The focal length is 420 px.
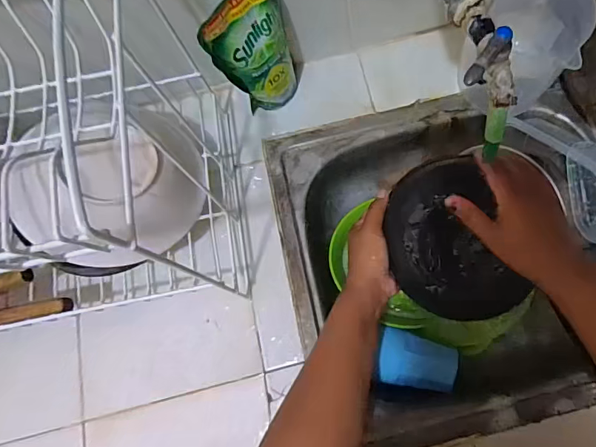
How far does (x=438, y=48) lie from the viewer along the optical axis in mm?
534

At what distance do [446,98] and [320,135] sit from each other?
0.172 metres

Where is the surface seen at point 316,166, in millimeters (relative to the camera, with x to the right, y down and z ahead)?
(27, -73, 534)

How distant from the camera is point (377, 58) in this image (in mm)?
553

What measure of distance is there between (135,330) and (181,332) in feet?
0.163

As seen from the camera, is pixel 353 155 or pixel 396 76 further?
pixel 353 155

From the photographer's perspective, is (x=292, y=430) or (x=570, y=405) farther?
(x=570, y=405)

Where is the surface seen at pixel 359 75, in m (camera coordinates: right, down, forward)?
(0.085, -0.201, 0.549)

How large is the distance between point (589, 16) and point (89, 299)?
630mm

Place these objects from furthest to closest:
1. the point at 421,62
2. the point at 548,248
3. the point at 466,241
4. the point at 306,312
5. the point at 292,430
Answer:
the point at 421,62 → the point at 306,312 → the point at 466,241 → the point at 292,430 → the point at 548,248

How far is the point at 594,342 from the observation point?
1.016 feet

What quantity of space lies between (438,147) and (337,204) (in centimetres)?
16.9

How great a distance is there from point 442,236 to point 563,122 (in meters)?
0.265

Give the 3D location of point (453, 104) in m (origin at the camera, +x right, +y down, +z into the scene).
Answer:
(0.206, -0.157, 0.518)

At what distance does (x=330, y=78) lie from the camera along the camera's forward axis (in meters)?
0.552

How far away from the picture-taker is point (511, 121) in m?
0.486

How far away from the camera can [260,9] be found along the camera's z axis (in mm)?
423

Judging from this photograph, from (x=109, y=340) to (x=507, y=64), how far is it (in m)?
0.510

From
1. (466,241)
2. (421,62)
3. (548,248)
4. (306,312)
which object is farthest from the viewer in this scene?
(421,62)

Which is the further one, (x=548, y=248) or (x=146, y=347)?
(x=146, y=347)

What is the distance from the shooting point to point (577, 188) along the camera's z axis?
0.415 m

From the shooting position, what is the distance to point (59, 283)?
510 millimetres

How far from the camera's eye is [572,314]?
32.0 cm
